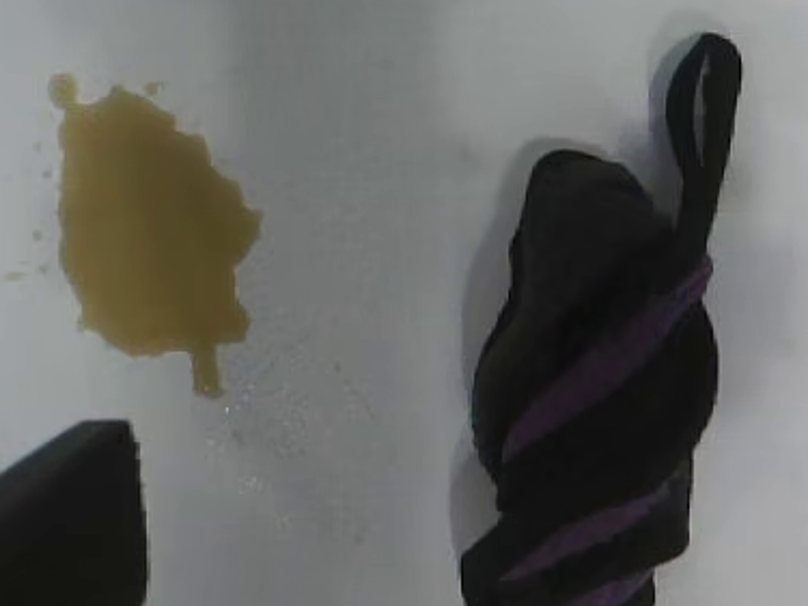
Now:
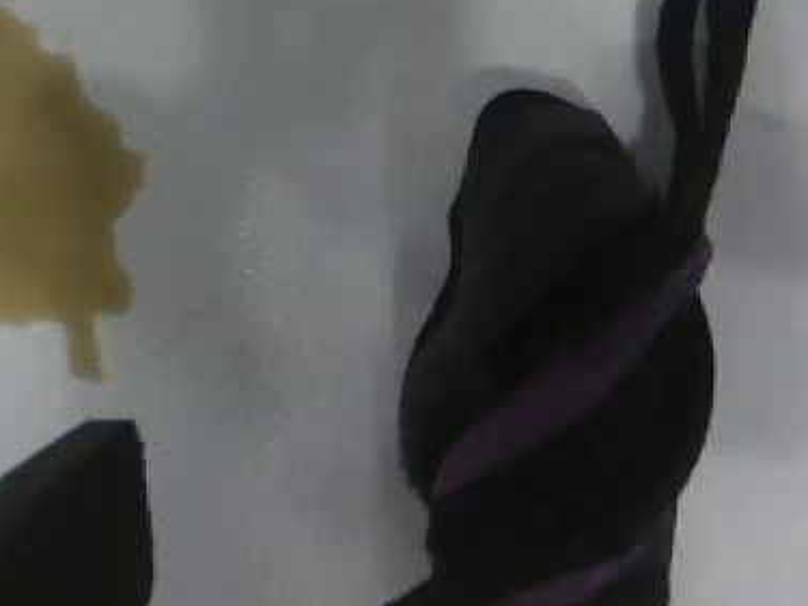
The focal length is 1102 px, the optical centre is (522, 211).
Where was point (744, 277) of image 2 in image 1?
[741, 291]
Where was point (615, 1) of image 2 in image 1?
[633, 82]
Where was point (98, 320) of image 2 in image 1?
[218, 348]
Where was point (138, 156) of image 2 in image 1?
[256, 214]
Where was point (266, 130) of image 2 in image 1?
[358, 189]
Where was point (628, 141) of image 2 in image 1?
[646, 185]
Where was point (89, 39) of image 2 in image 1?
[216, 122]
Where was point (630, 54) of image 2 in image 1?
[646, 124]
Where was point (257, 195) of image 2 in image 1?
[351, 241]
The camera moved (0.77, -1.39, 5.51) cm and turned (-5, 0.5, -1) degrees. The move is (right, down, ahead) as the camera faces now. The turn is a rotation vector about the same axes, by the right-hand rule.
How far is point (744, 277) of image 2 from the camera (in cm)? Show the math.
Same point in image 1: (741, 291)
Lens distortion: small
Corrected for the turn = (741, 291) rotated by (5, -0.5, 1) degrees = (730, 198)
Shift in y = 198 - 277 = -79 px
Pixels from centre = 198 - 211 = -13 px
Depth = (focal length * move down - pixels from centre * move ahead) / shift = (1102 * (-1.39) - (-13) * 5.51) / (-79) = (-1531.78 - (-71.63)) / (-79) = -1460.15 / (-79) = 18.5 cm
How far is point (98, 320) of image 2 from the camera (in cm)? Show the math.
Same point in image 1: (218, 348)
Lens distortion: small
Corrected for the turn = (218, 348) rotated by (5, -0.5, 1) degrees = (208, 246)
Shift in x = 208 - 98 = 110 px
Pixels from centre = 208 - 522 = -314 px
Depth = (focal length * move right - pixels from centre * move ahead) / shift = (1102 * 0.77 - (-314) * 5.51) / 110 = (848.54 - (-1730.14)) / 110 = 2578.68 / 110 = 23.4 cm
